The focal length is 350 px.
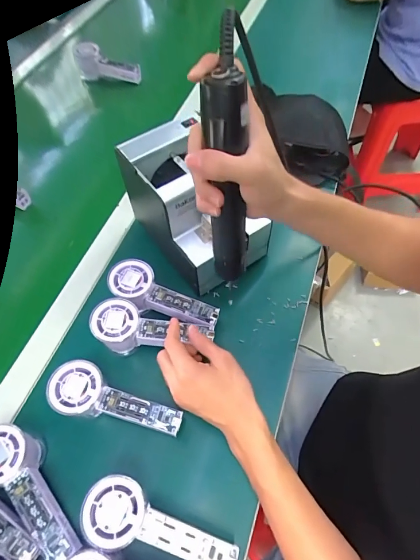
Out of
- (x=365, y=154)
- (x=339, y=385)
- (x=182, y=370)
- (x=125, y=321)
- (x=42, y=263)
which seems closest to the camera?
(x=182, y=370)

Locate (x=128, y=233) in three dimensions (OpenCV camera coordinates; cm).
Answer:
(-13.6, -7.7, 58.8)

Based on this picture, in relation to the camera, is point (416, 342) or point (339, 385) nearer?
point (339, 385)

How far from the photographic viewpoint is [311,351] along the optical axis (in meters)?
1.21

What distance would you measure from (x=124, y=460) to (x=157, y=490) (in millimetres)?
53

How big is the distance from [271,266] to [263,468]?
279mm

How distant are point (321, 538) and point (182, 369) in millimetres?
198

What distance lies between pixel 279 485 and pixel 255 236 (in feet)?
0.94

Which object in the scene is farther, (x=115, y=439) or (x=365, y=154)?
(x=365, y=154)

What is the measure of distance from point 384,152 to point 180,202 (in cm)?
124.6

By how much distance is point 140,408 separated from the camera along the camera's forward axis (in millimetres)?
389

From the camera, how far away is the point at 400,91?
1.16 meters

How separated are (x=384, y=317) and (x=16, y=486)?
4.009ft

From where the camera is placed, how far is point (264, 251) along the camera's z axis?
511 millimetres

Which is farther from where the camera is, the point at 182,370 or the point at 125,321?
the point at 125,321

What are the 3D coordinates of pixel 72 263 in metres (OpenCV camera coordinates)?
(-0.373, -0.044, 0.958)

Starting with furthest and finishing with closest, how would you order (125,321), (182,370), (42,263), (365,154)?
(365,154) > (42,263) > (125,321) > (182,370)

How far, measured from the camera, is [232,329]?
1.730 feet

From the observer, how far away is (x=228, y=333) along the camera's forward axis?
20.81 inches

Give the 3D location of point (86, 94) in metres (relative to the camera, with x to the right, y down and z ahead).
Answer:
(-0.311, -0.467, 0.902)

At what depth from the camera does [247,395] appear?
1.223 feet

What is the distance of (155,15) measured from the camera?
203.1 centimetres

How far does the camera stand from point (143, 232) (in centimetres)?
57.2
